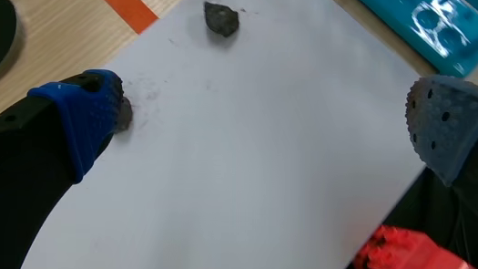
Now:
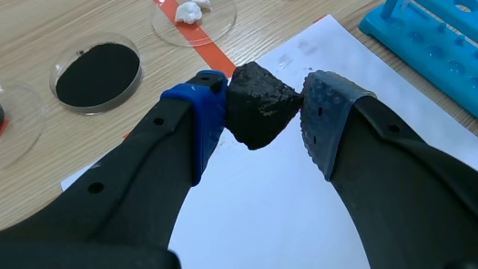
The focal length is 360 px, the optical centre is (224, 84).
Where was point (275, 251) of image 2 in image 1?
[219, 236]
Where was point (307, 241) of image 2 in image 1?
[253, 219]
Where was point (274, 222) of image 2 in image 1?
[216, 203]
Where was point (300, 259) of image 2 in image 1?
[247, 240]
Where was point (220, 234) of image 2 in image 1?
[156, 228]
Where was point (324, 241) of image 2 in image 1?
[271, 216]
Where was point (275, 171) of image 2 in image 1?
[212, 144]
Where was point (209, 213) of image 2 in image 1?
[140, 206]
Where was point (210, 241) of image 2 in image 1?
[145, 238]
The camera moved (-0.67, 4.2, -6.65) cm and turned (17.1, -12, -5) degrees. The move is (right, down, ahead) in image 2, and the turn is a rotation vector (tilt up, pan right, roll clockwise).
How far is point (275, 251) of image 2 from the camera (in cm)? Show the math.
In image 1: (219, 236)
Lens distortion: small
Corrected for the turn = (219, 236) rotated by (-17.1, 12, 5) degrees = (281, 393)
Shift in y = 393 - 251 = 142 px
Pixels from centre = 393 - 84 = 309 px
Depth = (focal length * move down - pixels from centre * move ahead) / shift = (360 * 4.2 - 309 * (-6.65)) / 142 = (1512 - (-2054.85)) / 142 = 3566.85 / 142 = 25.1 cm
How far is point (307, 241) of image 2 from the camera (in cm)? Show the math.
In image 1: (253, 219)
Lens distortion: small
Corrected for the turn = (253, 219) rotated by (-17.1, 12, 5) degrees = (325, 378)
Shift in y = 378 - 241 = 137 px
Pixels from centre = 378 - 84 = 294 px
Depth = (focal length * move down - pixels from centre * move ahead) / shift = (360 * 4.2 - 294 * (-6.65)) / 137 = (1512 - (-1955.1)) / 137 = 3467.1 / 137 = 25.3 cm
